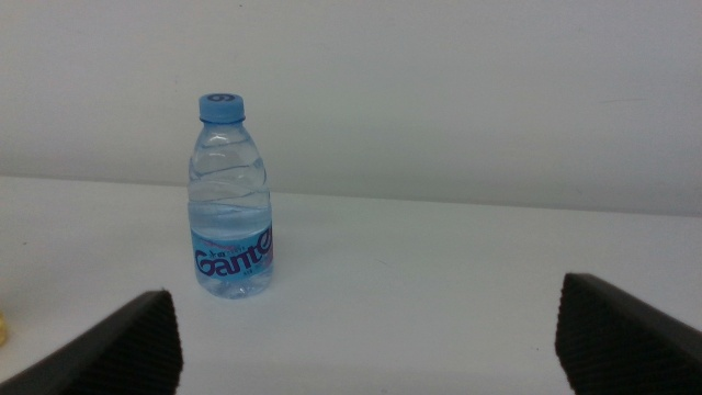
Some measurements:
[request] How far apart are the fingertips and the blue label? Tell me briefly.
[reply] About 31 centimetres from the blue label.
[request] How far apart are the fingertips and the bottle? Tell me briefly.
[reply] About 29 centimetres from the bottle.
